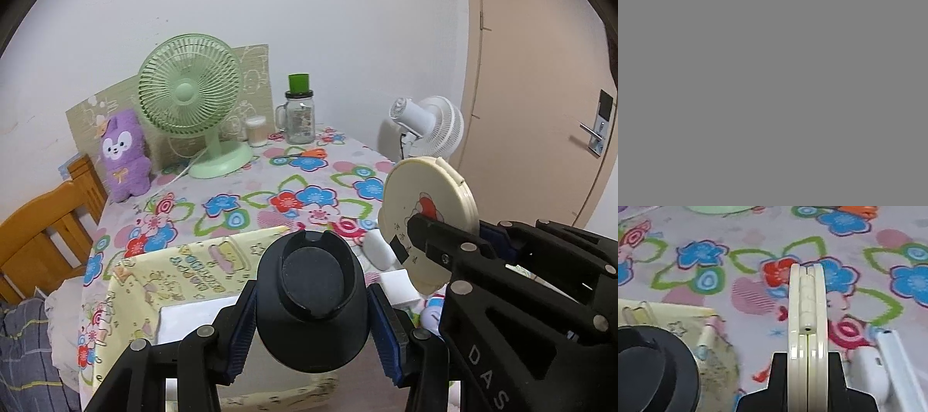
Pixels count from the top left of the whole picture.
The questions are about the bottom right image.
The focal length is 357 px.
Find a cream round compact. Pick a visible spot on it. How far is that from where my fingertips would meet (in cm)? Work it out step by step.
Where the fingertips would meet: at (806, 372), depth ≈ 12.9 cm
Cream round compact: at (805, 358), depth ≈ 8.8 cm
Ahead = object depth - fingertip depth = 8.8 - 12.9 = -4.1 cm
Right of the fingertips ≈ -0.1 cm
Down from the fingertips ≈ -1.5 cm
Total distance = √(ahead² + right² + down²) = √((-4.1)² + (-0.1)² + (-1.5)²) = 4.4 cm
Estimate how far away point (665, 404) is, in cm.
12.0
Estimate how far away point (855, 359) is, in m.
0.288
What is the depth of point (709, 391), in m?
0.215
